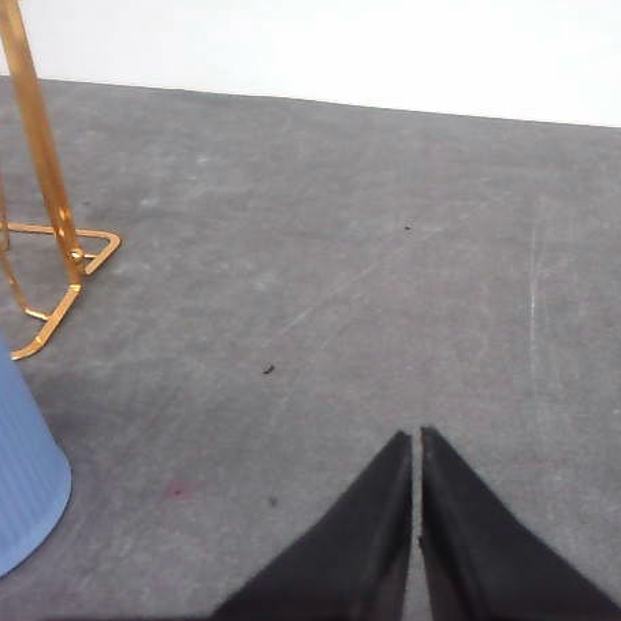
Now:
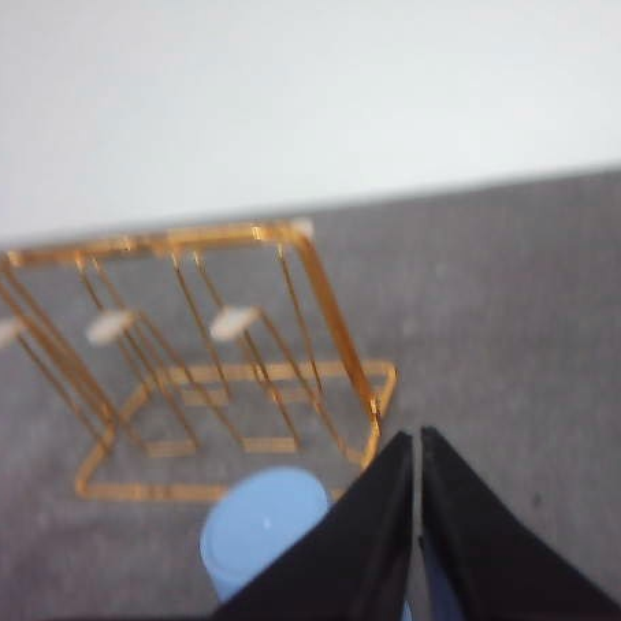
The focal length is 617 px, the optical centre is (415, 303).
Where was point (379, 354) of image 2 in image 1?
[103, 222]
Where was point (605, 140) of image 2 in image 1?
[401, 79]
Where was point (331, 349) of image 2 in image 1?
[39, 208]
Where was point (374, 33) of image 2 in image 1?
out of view
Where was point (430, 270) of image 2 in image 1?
[189, 156]
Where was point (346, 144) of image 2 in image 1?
[111, 12]
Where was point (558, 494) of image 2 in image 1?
[296, 365]
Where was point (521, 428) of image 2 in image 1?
[266, 304]
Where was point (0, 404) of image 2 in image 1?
out of view
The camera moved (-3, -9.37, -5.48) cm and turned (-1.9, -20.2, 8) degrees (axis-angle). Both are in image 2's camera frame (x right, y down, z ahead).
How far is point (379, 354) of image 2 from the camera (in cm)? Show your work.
Match in image 1: (103, 222)
Lens distortion: small
Corrected for the turn = (103, 222) rotated by (1.9, 20.2, -8) degrees = (334, 236)
Disparity in y = 236 - 354 = -118 px
Pixels from centre = 236 - 303 = -67 px
Depth = (focal length * move down - pixels from centre * move ahead) / disparity = (617 * (-9.37) - (-67) * (-5.48)) / (-118) = (-5781.29 - 367.16) / (-118) = -6148.45 / (-118) = 52.1 cm
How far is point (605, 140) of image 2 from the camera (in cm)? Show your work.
Match in image 1: (401, 79)
Lens distortion: small
Corrected for the turn = (401, 79) rotated by (1.9, 20.2, -8) degrees = (591, 33)
Disparity in y = 33 - 140 = -107 px
Pixels from centre = 33 - 303 = -270 px
Depth = (focal length * move down - pixels from centre * move ahead) / disparity = (617 * (-9.37) - (-270) * (-5.48)) / (-107) = (-5781.29 - 1479.6) / (-107) = -7260.89 / (-107) = 67.9 cm
